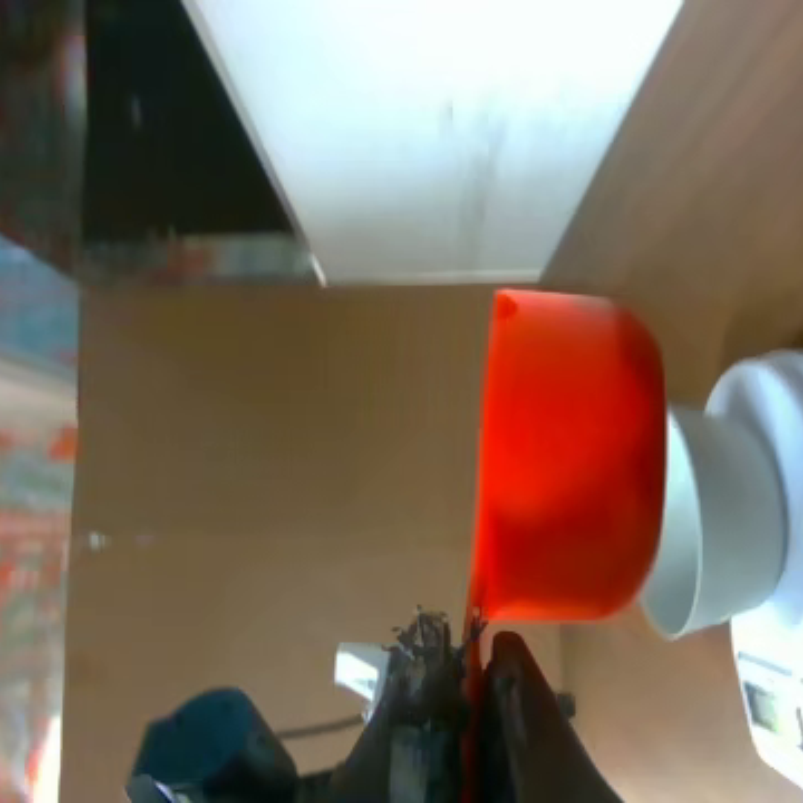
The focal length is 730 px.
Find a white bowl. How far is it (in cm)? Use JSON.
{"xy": [714, 576], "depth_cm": 31.6}
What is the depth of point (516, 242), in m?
1.04
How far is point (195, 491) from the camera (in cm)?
113.5
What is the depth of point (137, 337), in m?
1.16
